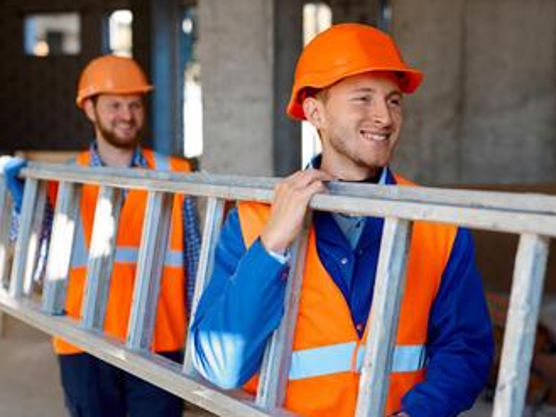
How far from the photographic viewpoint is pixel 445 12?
1006 cm

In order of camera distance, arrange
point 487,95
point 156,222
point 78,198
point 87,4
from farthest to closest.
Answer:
1. point 87,4
2. point 487,95
3. point 78,198
4. point 156,222

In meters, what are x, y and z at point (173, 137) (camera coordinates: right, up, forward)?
(-2.43, 1.65, 22.15)

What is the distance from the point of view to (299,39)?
798 cm

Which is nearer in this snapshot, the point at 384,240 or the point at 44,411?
the point at 384,240

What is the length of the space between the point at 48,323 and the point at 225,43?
15.8 ft

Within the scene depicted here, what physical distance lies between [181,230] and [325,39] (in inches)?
65.0

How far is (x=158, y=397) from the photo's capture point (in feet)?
12.3

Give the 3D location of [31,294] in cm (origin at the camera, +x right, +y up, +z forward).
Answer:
(-93, -33, 359)

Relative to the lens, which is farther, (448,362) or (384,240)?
(448,362)

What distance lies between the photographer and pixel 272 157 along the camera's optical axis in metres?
7.62

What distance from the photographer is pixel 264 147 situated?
24.9ft

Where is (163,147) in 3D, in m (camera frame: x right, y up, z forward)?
(-2.62, 1.38, 21.74)

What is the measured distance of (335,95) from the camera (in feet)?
7.72

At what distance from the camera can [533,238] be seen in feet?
5.22

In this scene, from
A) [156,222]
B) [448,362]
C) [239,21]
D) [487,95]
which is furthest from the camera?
[487,95]

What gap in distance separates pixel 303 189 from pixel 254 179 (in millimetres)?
231

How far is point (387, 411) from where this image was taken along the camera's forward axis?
7.46ft

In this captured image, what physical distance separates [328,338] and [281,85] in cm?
554

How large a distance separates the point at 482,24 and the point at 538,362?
15.1 ft

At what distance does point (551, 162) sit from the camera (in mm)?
9999

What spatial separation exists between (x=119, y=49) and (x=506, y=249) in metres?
24.9

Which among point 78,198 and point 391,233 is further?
point 78,198
